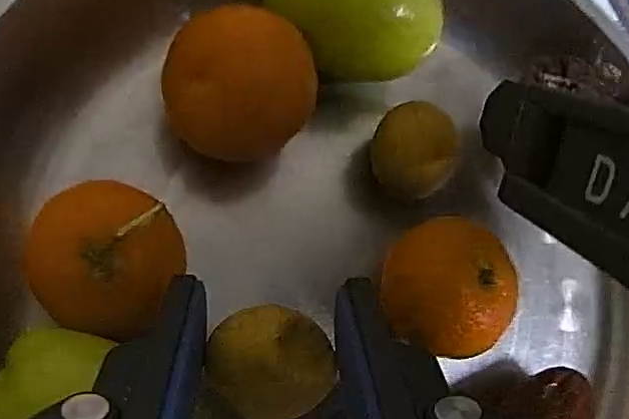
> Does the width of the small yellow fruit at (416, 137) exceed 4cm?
Nope
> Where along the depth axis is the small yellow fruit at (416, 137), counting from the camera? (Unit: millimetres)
Around 154mm
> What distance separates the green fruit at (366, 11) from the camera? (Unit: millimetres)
Around 156mm
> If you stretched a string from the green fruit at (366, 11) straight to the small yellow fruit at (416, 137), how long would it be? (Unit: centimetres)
Around 3.5cm
